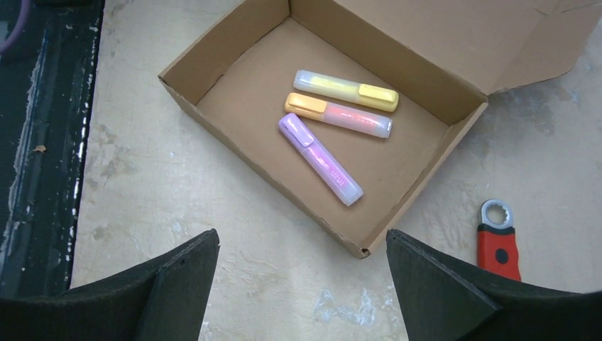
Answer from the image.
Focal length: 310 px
1. Is the gripper to the right or left of the yellow highlighter @ <346, 90> in the image?
left
2. Hey, if I nudge the gripper 30 centimetres forward, are the fingertips going to end up short of the orange highlighter @ <338, 114>? Yes or no?
no
3. Which side should the orange highlighter @ <338, 114> be moved toward, right or left in this photo, to come in line with the gripper?
left
